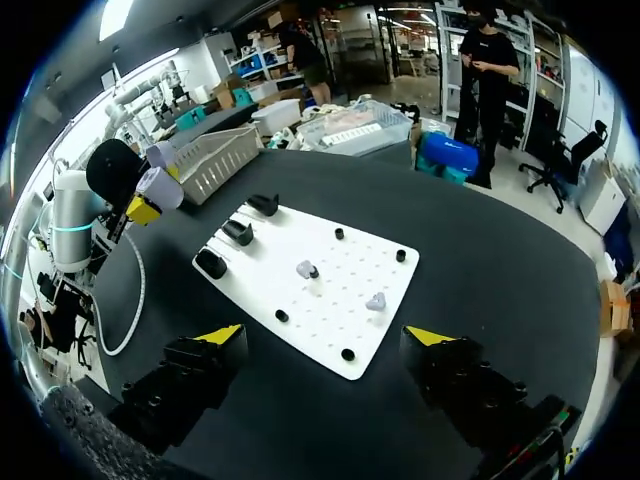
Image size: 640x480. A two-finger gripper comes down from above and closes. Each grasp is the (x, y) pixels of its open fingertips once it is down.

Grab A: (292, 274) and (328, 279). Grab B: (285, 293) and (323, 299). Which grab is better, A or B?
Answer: A

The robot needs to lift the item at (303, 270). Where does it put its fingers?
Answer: [[295, 275], [325, 279]]

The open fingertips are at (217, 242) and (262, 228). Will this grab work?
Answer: Yes

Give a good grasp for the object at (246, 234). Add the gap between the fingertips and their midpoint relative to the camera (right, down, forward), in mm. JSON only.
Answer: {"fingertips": [[225, 254], [255, 220]], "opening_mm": 70, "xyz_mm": [-123, -20, 292]}

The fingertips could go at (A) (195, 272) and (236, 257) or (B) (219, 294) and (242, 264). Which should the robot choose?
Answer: A

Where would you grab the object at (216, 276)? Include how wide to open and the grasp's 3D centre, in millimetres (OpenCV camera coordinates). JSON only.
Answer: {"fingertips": [[203, 280], [224, 253]], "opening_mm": 50, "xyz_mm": [-156, 22, 270]}

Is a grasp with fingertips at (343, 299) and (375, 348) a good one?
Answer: No

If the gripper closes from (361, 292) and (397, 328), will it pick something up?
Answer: Yes

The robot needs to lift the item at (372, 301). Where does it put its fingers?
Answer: [[364, 299], [389, 324]]

